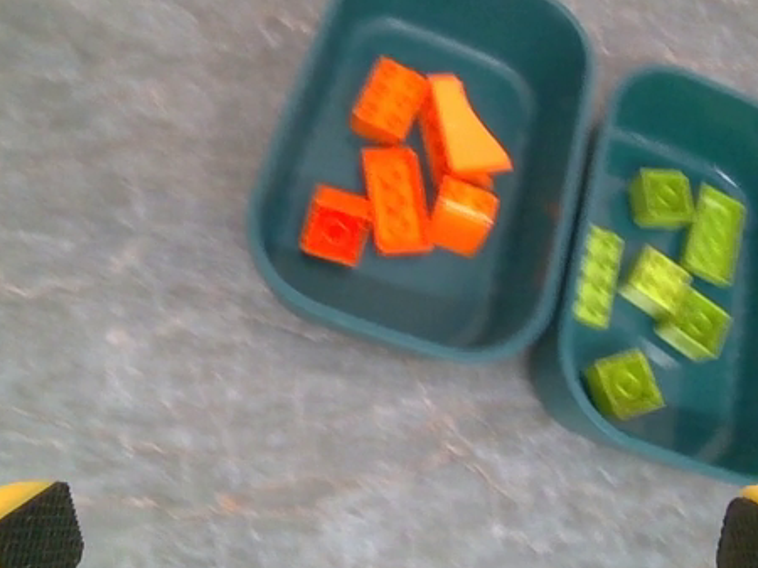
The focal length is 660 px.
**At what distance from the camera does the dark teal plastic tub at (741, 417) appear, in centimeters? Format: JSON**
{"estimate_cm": 40}

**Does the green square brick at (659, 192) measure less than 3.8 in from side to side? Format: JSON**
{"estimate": true}

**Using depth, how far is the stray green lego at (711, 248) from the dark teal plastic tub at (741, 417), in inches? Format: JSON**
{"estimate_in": 4}

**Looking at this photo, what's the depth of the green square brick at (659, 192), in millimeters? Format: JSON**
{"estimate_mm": 440}

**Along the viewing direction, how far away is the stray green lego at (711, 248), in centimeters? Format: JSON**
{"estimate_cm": 44}

